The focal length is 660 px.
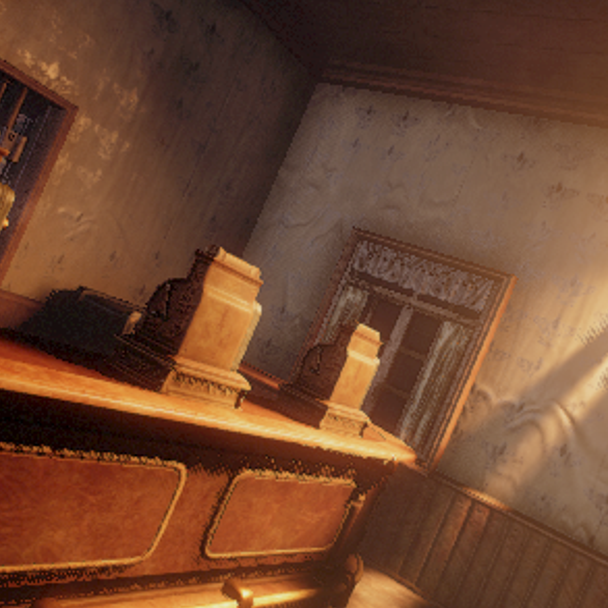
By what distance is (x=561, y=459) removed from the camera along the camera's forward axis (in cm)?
439

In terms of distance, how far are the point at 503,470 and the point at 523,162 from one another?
242 centimetres

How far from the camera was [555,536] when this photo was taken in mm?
4227

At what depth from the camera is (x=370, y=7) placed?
17.4 ft

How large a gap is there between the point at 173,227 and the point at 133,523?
377 cm

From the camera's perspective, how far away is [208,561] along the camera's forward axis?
291 cm

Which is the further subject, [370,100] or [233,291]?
[370,100]

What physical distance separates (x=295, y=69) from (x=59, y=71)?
2.32 metres

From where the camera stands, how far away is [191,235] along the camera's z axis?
6.11 meters

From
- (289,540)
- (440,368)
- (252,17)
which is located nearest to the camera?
(289,540)

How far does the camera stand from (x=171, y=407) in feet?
7.77

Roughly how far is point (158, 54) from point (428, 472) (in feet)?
12.3

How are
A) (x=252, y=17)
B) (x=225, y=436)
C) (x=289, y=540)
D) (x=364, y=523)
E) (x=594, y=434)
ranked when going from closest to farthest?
(x=225, y=436) → (x=289, y=540) → (x=364, y=523) → (x=594, y=434) → (x=252, y=17)

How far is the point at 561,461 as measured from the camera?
438cm

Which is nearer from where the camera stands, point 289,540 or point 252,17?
point 289,540

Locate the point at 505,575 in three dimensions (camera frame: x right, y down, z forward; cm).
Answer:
(140, 189, 434)

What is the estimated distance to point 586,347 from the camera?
4.52 m

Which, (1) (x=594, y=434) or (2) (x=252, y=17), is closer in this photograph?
(1) (x=594, y=434)

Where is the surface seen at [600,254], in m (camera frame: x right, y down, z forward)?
(2.17, -0.35, 4.65)

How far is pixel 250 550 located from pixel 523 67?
13.3 ft

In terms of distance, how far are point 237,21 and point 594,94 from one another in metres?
2.96

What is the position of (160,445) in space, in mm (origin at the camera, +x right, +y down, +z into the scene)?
(-518, 533, 2502)

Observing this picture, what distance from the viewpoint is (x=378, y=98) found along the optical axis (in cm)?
623
